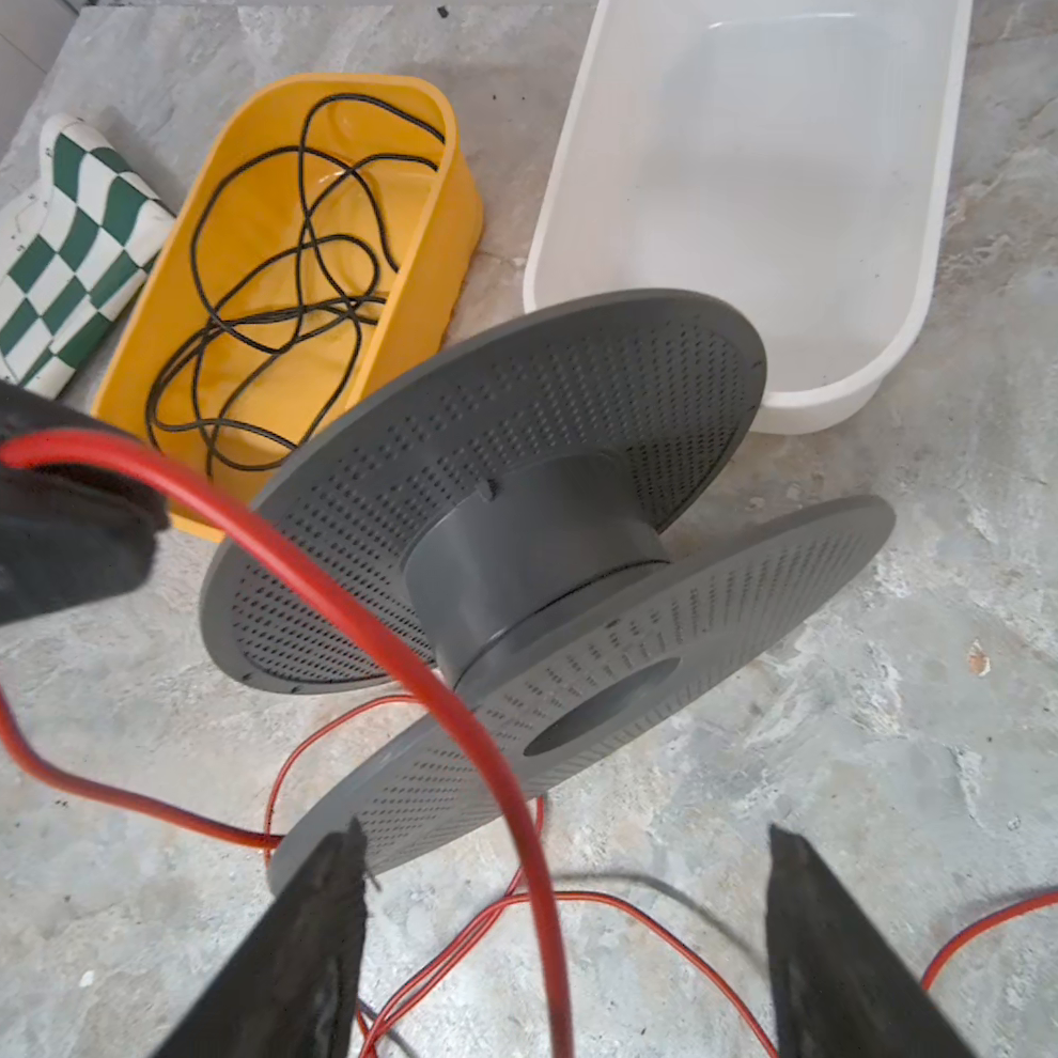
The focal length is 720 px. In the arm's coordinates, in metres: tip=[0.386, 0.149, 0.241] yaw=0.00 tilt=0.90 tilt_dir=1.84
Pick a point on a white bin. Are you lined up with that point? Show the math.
White bin: at (826, 409)
Spot straight below the gripper: (726, 809)
Offset right in the image ≈ 0.056 m
Offset up in the image ≈ 0.136 m
Image right, in the arm's axes = (cos(yaw), sin(yaw)) = (cos(0.00), sin(0.00)) = (1.000, 0.000)
Image up, in the arm's axes = (-sin(yaw), cos(yaw)) = (0.000, 1.000)
Move = offset right × image right + offset up × image up = 0.056 × (1.000, 0.000) + 0.136 × (0.000, 1.000) = (0.056, 0.136) m
New position = tip + move = (0.386, 0.149) + (0.056, 0.136) = (0.442, 0.285) m
Distance to move = √(0.056² + 0.136²) = 0.147 m
Lined up (within 0.02 m)? 0.147 ≥ 0.02, so no
